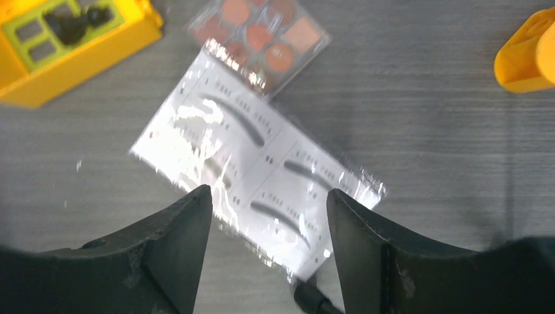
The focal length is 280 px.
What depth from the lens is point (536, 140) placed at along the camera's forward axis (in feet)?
0.672

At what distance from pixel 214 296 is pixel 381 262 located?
16.0 cm

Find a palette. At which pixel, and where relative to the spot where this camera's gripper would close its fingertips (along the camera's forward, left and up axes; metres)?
(262,39), offset (0.037, 0.005, 0.098)

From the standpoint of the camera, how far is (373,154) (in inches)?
7.84

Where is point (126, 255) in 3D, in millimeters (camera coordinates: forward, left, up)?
(64, 34, -22)

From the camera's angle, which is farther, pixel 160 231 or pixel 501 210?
pixel 501 210

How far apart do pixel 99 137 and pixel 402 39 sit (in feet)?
0.712

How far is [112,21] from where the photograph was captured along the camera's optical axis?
180 millimetres

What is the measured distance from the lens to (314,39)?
18.7 cm

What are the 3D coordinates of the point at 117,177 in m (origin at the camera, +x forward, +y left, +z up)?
(0.191, 0.106, -0.012)

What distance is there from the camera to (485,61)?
0.650 feet

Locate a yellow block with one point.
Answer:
(72,46)

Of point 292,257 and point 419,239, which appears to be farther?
point 292,257

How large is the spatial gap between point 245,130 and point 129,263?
132 mm

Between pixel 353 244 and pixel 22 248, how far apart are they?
221 millimetres

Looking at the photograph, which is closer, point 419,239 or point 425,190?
point 419,239

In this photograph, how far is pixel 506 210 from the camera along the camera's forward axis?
0.208 meters

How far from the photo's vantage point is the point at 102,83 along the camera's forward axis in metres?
0.186

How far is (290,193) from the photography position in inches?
7.67

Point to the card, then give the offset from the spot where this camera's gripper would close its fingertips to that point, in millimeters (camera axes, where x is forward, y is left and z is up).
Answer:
(255, 170), offset (43, 10, 11)
